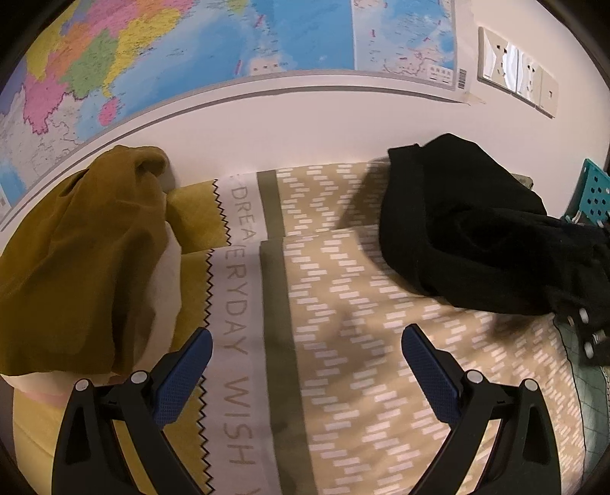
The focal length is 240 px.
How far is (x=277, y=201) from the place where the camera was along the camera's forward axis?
9.84 inches

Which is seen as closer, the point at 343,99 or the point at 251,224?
the point at 343,99

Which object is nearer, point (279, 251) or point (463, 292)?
point (463, 292)

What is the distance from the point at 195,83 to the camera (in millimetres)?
147

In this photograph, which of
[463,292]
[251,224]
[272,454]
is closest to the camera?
[272,454]

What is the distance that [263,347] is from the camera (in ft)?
0.504

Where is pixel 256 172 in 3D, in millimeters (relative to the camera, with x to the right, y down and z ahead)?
(-51, -92, 230)

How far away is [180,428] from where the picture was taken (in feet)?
0.364

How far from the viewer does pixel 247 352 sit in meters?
0.151

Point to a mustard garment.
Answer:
[76,266]

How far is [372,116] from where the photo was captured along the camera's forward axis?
0.648 feet

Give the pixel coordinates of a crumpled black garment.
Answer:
[457,236]

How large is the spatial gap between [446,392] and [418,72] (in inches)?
10.35

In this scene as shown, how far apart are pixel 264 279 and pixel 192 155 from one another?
0.147 meters

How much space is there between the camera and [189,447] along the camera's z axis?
103 mm

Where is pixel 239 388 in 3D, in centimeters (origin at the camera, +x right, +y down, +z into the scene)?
(-4.3, 8.3, 13.3)

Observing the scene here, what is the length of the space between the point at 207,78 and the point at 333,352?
0.799 feet

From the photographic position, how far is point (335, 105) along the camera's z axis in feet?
0.613

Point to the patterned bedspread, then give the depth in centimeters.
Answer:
[343,399], 13.0 centimeters

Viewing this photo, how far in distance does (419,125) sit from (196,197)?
0.855 feet
